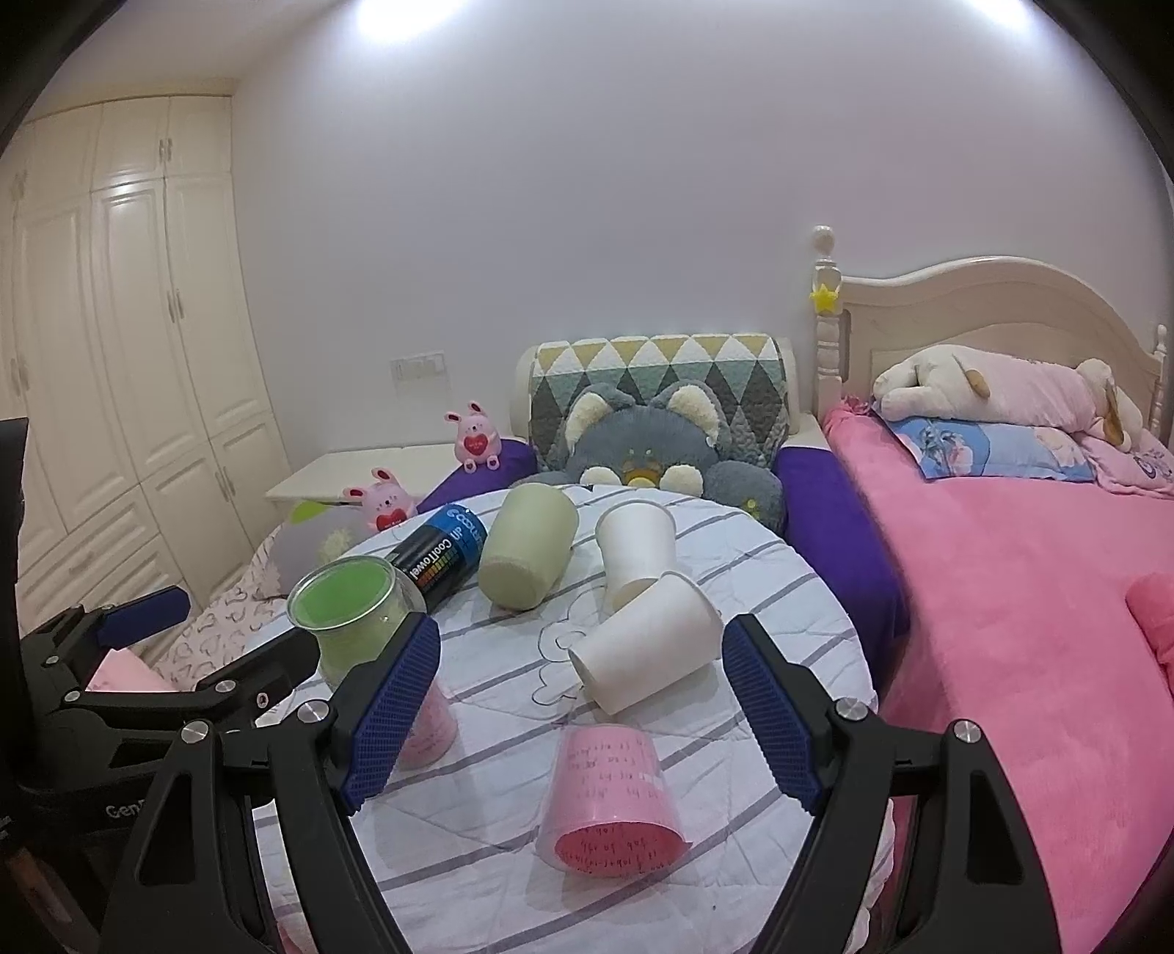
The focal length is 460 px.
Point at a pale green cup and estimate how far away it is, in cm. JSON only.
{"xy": [525, 555], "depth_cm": 36.7}
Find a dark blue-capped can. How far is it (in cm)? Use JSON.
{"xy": [441, 558], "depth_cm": 39.1}
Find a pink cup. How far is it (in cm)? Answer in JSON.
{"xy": [610, 800], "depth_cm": 16.7}
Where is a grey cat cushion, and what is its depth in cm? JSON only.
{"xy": [646, 456], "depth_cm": 96.9}
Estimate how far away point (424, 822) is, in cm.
20.9
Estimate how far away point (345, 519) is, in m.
1.19
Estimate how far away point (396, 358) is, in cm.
143.2
